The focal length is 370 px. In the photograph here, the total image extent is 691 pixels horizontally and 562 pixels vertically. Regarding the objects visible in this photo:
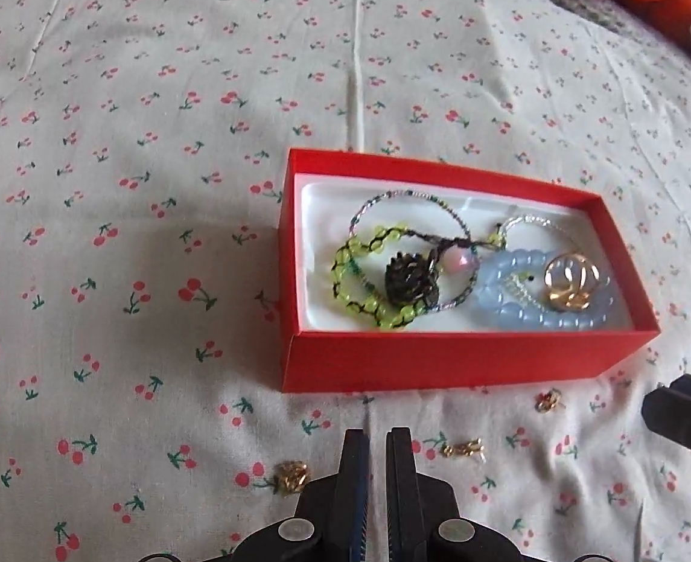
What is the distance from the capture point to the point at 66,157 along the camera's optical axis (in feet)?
0.794

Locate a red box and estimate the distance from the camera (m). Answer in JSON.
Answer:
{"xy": [442, 364], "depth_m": 0.178}

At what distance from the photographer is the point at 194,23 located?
32.5 cm

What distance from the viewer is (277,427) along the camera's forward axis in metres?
0.181

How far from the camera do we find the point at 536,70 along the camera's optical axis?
37.7 cm

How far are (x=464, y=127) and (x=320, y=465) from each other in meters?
0.251

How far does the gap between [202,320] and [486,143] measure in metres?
0.231

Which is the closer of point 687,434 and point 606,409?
point 687,434

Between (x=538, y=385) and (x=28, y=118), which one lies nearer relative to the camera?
(x=538, y=385)

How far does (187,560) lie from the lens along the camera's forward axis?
144 millimetres

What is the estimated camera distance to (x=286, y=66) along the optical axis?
31.3 centimetres

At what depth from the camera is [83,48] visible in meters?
0.304

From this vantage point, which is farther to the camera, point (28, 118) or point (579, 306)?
point (28, 118)

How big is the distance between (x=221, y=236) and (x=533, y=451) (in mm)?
195

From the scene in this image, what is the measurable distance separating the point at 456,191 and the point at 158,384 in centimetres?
17.2

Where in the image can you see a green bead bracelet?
(357, 282)

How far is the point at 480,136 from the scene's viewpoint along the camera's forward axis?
0.303 meters

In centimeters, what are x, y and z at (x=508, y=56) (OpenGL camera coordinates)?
(15.1, 22.1, -36.6)

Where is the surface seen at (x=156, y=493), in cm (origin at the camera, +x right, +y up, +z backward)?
(-8.1, -8.5, -15.6)
